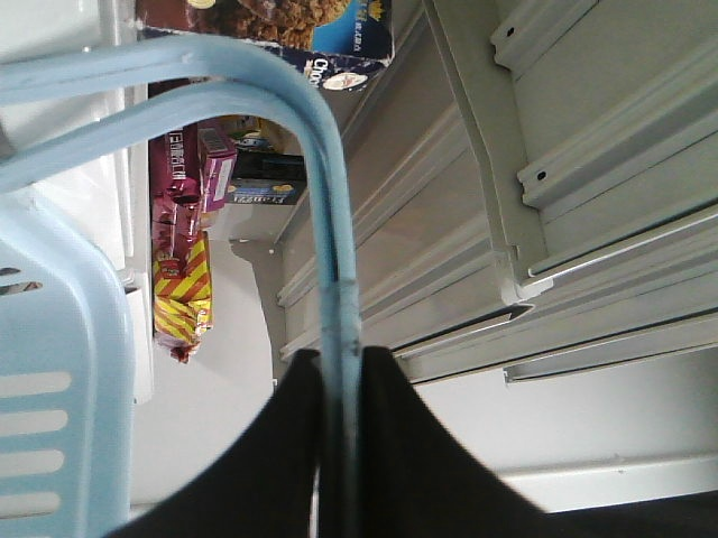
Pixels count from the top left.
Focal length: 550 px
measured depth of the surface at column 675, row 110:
0.30 m
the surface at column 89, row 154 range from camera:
0.17 m
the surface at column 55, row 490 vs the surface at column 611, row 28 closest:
the surface at column 55, row 490
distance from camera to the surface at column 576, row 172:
0.37 m
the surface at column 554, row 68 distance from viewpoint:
0.41 m
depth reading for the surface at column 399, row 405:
0.09 m
